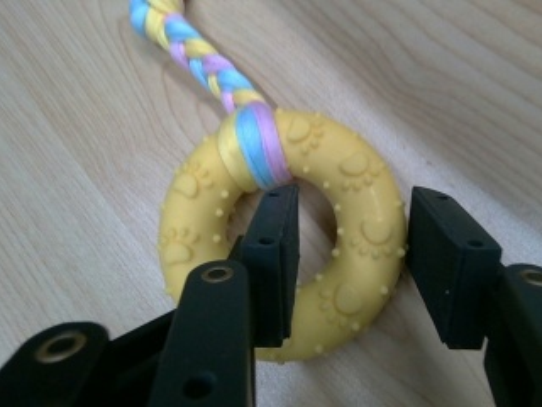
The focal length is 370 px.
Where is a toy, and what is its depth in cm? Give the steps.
Position in the image: (266, 148)
Edge pixels: (164, 277), (289, 111)
Size in the image = √((289 − 164)² + (277 − 111)²) = 208 px
Real size ≈ 5.3 cm
Distance from the camera = focal length × real size ÷ size in the image = 370 × 5.3 ÷ 208 = 9.4 cm
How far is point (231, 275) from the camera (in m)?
0.067
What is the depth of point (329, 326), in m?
0.085
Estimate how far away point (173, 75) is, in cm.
13.3
